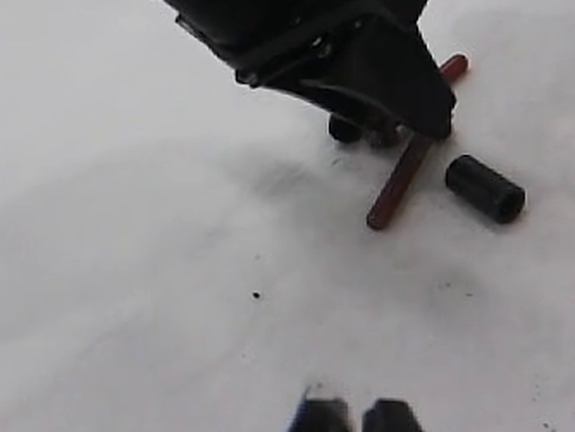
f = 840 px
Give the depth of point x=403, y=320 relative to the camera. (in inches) 12.9 in from the camera.
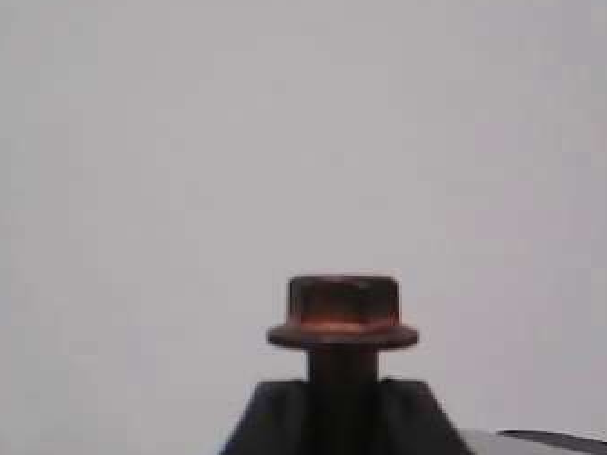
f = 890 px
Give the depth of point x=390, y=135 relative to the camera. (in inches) 29.5 in from the camera.
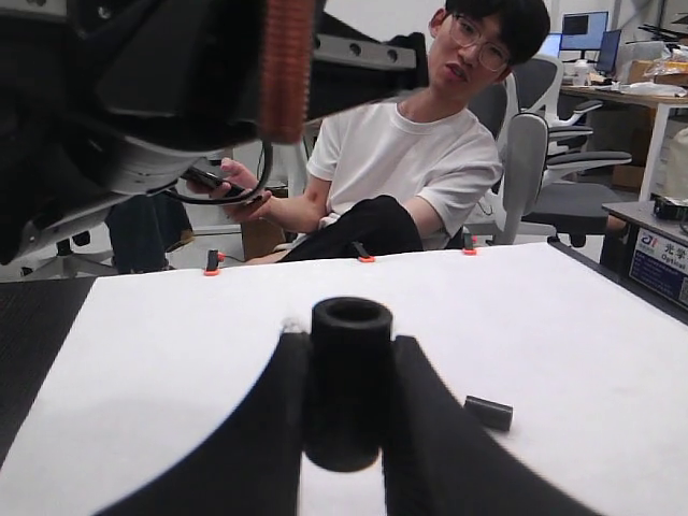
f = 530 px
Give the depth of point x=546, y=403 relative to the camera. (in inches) 16.1 in from the camera.
